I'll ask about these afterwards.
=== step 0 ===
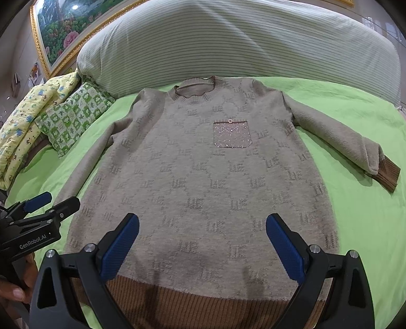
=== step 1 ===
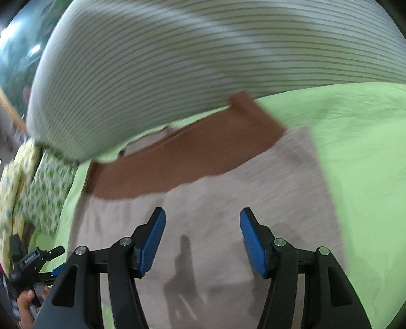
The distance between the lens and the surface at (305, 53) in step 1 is 7.0 in.
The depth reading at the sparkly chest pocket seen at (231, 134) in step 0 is 12.6 in.
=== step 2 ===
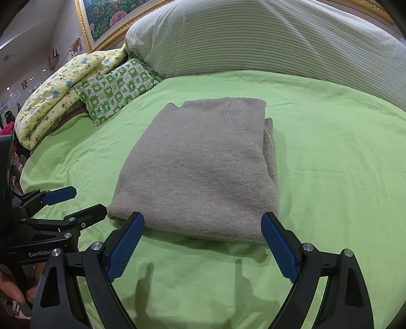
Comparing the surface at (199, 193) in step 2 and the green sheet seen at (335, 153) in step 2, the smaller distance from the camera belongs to the surface at (199, 193) in step 2.
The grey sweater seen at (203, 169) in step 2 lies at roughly 7.2 in from the camera.
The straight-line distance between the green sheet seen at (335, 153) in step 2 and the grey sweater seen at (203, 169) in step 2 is 9.0 in.
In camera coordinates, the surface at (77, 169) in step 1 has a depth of 17.2 in.
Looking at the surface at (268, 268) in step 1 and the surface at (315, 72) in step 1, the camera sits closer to the surface at (268, 268) in step 1.
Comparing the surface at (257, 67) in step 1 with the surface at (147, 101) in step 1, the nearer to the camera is the surface at (257, 67) in step 1.
